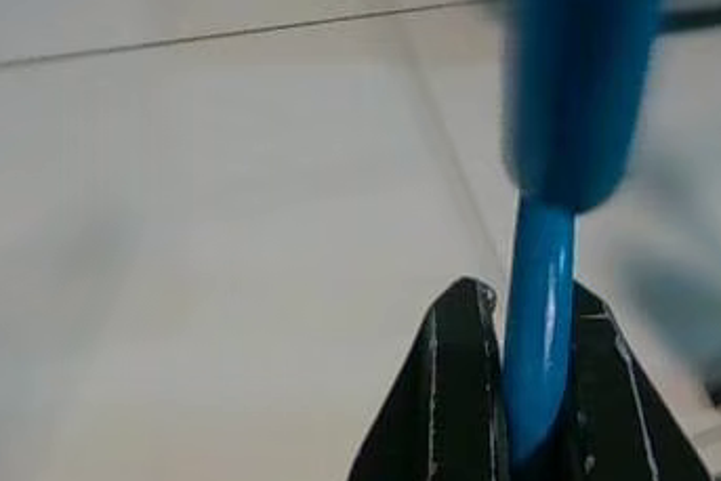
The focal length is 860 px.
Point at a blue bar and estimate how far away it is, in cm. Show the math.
Location: (545, 229)
Edges: (529, 457), (546, 204)
Size in the image = √((546 - 529)² + (457 - 204)²) = 254 px
Physical size ≈ 2.3 cm
Distance from the camera = focal length · physical size / size in the image = 860 · 2.3 / 254 = 7.8 cm
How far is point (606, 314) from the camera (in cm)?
8.9
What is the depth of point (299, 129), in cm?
87.4
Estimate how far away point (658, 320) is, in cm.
87.5
